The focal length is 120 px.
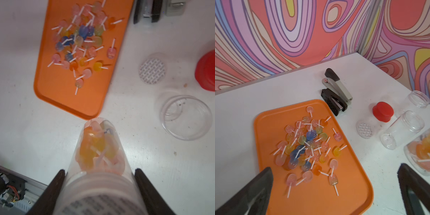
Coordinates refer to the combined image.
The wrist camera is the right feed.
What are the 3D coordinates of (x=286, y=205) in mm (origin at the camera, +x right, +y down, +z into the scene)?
(-71, 183, 248)

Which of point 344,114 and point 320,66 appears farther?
point 320,66

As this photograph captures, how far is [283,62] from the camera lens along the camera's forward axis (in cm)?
50.8

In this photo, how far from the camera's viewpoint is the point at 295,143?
32.1cm

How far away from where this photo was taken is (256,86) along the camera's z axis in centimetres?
43.5

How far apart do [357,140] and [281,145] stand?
0.22 meters

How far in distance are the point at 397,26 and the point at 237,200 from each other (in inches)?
30.72

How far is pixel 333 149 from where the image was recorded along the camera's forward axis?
32.8 centimetres

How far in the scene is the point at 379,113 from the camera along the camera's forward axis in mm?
416

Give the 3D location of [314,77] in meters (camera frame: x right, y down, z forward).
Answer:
(-0.033, -0.118, 0.512)

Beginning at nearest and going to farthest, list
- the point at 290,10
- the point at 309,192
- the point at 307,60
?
the point at 309,192, the point at 290,10, the point at 307,60

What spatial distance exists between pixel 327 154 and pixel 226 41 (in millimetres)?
409

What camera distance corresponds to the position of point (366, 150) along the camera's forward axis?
0.35m

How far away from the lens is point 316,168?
0.29 m

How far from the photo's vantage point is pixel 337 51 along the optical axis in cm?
67.1

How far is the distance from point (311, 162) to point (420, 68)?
2.112 feet

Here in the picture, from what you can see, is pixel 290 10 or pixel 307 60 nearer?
pixel 290 10

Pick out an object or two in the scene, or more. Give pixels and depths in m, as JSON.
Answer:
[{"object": "orange tray", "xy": [273, 121], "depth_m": 0.358}]
